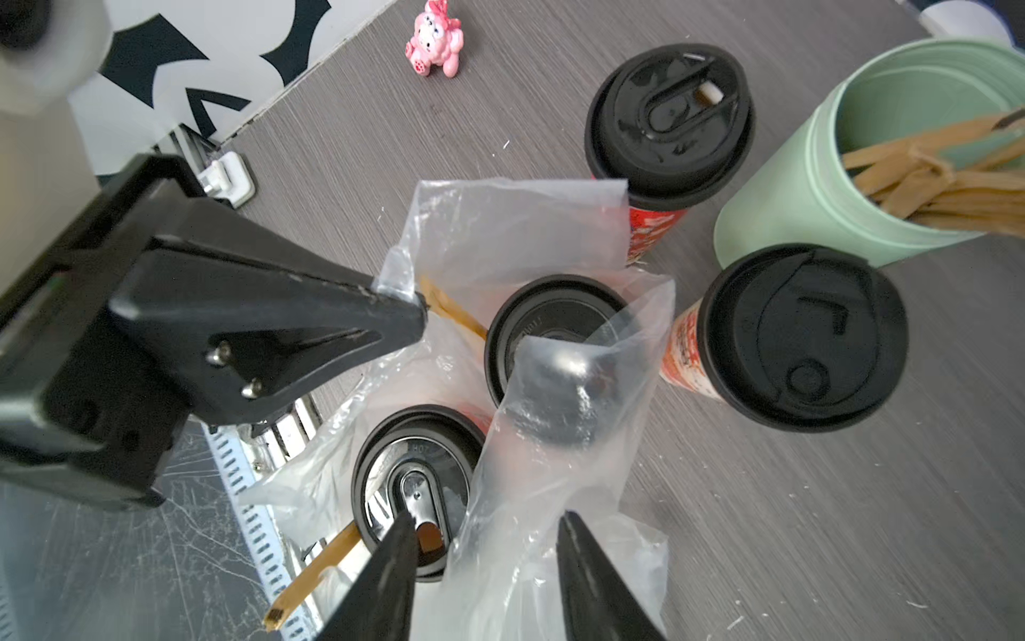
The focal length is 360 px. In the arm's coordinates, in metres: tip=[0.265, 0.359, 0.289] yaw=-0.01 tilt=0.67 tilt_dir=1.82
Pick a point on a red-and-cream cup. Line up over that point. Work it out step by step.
Red-and-cream cup: at (805, 338)
Spot straight below the gripper: (547, 429)
Gap right in the image ≈ 0.127 m
Gap up in the image ≈ 0.057 m
Image right, in the arm's axes = (cos(yaw), sin(yaw)) = (cos(-0.01), sin(-0.01)) = (1.000, -0.010)
Image up, in the arm's axes = (-sin(yaw), cos(yaw)) = (0.010, 1.000)
Move = gap right × image right + gap up × image up = 0.127 × (1.000, -0.010) + 0.057 × (0.010, 1.000) = (0.128, 0.056) m
Target = tip + move = (0.265, 0.359) + (0.128, 0.056) = (0.393, 0.415) m
Distance to move = √(0.128² + 0.056²) = 0.140 m
Lined up already (within 0.02 m)? 0.140 ≥ 0.02, so no
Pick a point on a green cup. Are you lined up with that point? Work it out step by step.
Green cup: at (787, 205)
Spot straight below the gripper: (547, 429)
Gap right in the image ≈ 0.165 m
Gap up in the image ≈ 0.147 m
Image right, in the arm's axes = (cos(yaw), sin(yaw)) = (cos(-0.01), sin(-0.01)) = (1.000, -0.010)
Image up, in the arm's axes = (-sin(yaw), cos(yaw)) = (0.010, 1.000)
Move = gap right × image right + gap up × image up = 0.165 × (1.000, -0.010) + 0.147 × (0.010, 1.000) = (0.166, 0.145) m
Target = tip + move = (0.265, 0.359) + (0.166, 0.145) = (0.431, 0.504) m
Distance to move = √(0.166² + 0.145²) = 0.220 m
Lined up (within 0.02 m)? 0.220 ≥ 0.02, so no
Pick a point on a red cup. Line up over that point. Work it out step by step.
Red cup: at (668, 120)
Spot straight below the gripper: (547, 429)
Gap right in the image ≈ 0.076 m
Gap up in the image ≈ 0.167 m
Image right, in the arm's axes = (cos(yaw), sin(yaw)) = (cos(-0.01), sin(-0.01)) = (1.000, -0.010)
Image up, in the arm's axes = (-sin(yaw), cos(yaw)) = (0.010, 1.000)
Move = gap right × image right + gap up × image up = 0.076 × (1.000, -0.010) + 0.167 × (0.010, 1.000) = (0.078, 0.166) m
Target = tip + move = (0.265, 0.359) + (0.078, 0.166) = (0.343, 0.525) m
Distance to move = √(0.078² + 0.166²) = 0.183 m
Lined up already (within 0.02 m)? 0.183 ≥ 0.02, so no
